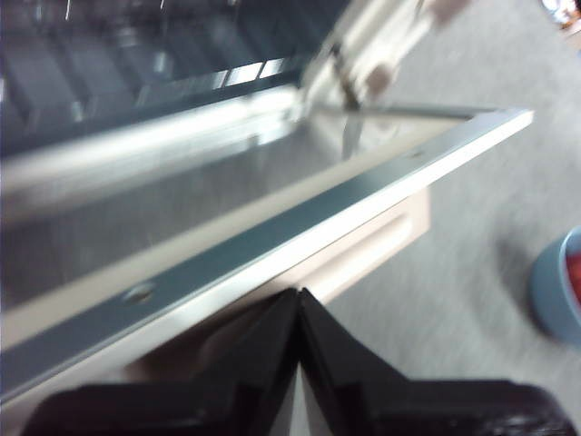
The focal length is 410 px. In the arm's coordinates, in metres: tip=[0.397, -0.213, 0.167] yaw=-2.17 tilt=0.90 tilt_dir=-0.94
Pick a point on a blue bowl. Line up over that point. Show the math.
Blue bowl: pixel (556, 303)
Where the gripper would land: (201, 376)
Error right in the picture ≈ 0.307 m
Error up in the picture ≈ 0.072 m
Picture right, in the arm's axes = (cos(yaw), sin(yaw)) = (cos(-2.17), sin(-2.17)) = (-0.564, -0.826)
Picture up, in the arm's axes = (-sin(yaw), cos(yaw)) = (0.826, -0.564)
Move = error right × picture right + error up × picture up = 0.307 × (-0.564, -0.826) + 0.072 × (0.826, -0.564) = (-0.114, -0.294) m
Target = tip + move = (0.397, -0.213) + (-0.114, -0.294) = (0.283, -0.507) m
Distance to move = √((-0.114)² + (-0.294)²) = 0.315 m
Lined up to begin with (within 0.02 m)? 0.315 ≥ 0.02, so no
